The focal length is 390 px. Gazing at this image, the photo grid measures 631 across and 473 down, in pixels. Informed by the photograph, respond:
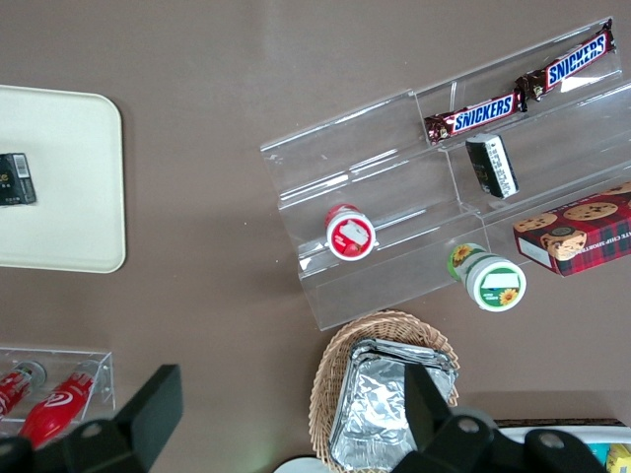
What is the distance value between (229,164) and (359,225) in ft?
0.830

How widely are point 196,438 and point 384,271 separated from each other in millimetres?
463

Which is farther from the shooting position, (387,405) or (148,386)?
(387,405)

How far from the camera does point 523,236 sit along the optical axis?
0.427m

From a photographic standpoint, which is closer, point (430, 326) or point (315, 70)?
point (315, 70)

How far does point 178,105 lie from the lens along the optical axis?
0.548 m

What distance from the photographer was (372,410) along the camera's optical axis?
0.563 m

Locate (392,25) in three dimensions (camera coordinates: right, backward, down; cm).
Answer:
(9.6, -52.9, -28.1)

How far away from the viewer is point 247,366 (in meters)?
0.647

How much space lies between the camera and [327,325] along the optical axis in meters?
0.487

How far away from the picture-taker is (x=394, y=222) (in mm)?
589

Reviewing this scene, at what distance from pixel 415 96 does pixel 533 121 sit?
17.4 centimetres

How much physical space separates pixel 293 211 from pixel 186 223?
0.162 m

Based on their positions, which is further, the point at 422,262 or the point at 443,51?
the point at 443,51

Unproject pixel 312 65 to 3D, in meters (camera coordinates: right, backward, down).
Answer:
(-0.013, -0.538, -0.231)

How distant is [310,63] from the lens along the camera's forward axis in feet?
1.761

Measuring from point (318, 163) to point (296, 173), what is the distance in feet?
0.120

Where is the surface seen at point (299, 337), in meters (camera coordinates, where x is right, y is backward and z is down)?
(-0.036, -0.638, 0.170)

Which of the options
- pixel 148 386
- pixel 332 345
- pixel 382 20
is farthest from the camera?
pixel 332 345

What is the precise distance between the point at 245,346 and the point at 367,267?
0.265m

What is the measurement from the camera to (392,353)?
563 mm

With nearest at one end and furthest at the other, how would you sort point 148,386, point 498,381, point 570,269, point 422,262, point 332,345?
point 148,386, point 570,269, point 422,262, point 332,345, point 498,381

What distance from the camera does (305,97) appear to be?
547 millimetres
